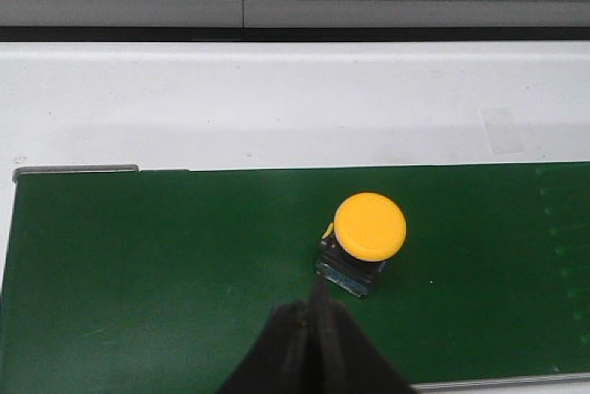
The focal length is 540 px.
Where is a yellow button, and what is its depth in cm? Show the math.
Location: (368, 222)
Endpoints: (334, 226), (405, 226)
Apparent size = 405 − 334 = 71 px
True size ≈ 3.9 cm
Depth = focal length × true size ÷ apparent size = 540 × 3.9 ÷ 71 = 29.7 cm
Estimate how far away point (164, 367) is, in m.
0.320
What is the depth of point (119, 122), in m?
0.453
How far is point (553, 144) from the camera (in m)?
0.487
